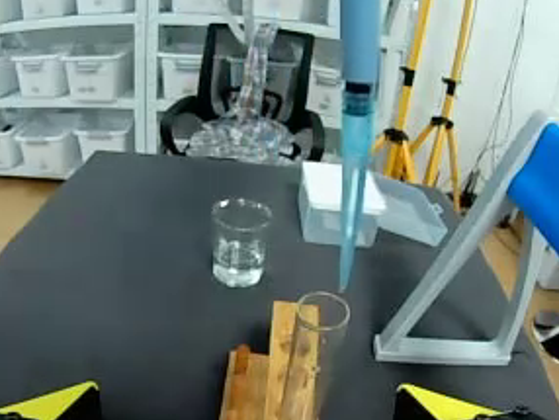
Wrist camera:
> What is the true 3D distance from point (108,100) to point (40,2)? Report lengths in meters. Answer in a sentence.
The segment joining point (108,100) and point (40,2) has a length of 0.64 m.
> Estimate the distance between the camera and point (202,305). Report lengths in meters. Answer in a sentence.
The camera sees point (202,305) at a depth of 0.43 m.
> From the camera, how far is point (208,362)? Report lengths in meters. Answer in a sentence.
Measured from the camera, point (208,362) is 0.37 m away.
